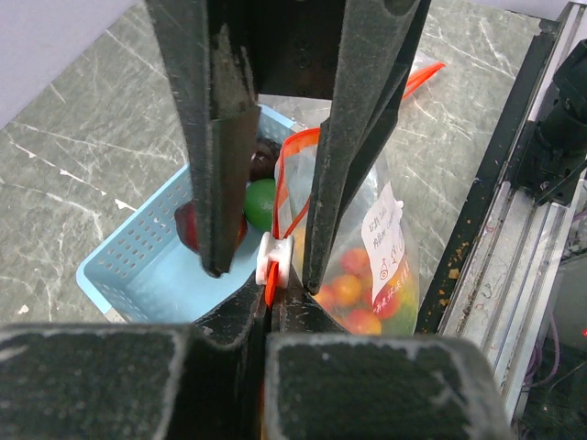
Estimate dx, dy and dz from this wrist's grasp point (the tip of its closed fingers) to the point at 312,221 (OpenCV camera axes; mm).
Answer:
(4, -19, -51)

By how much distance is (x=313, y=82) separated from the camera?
5.44 inches

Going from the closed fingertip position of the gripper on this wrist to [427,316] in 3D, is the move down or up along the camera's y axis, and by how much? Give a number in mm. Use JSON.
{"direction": "down", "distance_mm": 92}

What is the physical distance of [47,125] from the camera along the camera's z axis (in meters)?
0.58

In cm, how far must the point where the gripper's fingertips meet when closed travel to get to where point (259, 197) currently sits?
27.6

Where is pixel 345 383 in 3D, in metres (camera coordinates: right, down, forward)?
(0.005, 0.014, 0.031)

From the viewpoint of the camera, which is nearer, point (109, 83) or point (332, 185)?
point (332, 185)

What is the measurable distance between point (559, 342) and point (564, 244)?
1.623 ft

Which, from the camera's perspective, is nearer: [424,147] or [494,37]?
[424,147]

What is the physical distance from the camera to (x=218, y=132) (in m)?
0.09

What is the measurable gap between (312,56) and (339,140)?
0.06 metres

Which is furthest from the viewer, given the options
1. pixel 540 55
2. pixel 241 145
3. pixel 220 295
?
pixel 540 55

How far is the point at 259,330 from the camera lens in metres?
0.09

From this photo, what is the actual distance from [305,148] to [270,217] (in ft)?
0.77

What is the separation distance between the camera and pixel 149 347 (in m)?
0.03

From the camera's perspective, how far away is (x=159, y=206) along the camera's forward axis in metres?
0.42

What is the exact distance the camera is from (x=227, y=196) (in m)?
0.10

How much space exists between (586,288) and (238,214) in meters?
1.00

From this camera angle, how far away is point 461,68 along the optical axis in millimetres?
560

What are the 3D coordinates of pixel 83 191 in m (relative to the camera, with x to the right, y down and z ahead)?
(-0.307, -0.046, 0.522)

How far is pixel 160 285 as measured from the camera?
448mm

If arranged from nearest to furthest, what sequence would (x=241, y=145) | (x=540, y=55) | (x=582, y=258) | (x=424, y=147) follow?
(x=241, y=145), (x=424, y=147), (x=540, y=55), (x=582, y=258)

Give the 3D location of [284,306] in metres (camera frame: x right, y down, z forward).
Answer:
(-0.002, 0.024, 0.102)

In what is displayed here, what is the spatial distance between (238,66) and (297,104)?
46.9 centimetres

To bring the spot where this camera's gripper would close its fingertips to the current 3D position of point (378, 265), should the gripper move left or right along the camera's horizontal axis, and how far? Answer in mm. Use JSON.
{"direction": "right", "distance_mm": 50}

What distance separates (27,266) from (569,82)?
0.70 meters

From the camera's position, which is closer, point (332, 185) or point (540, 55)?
point (332, 185)
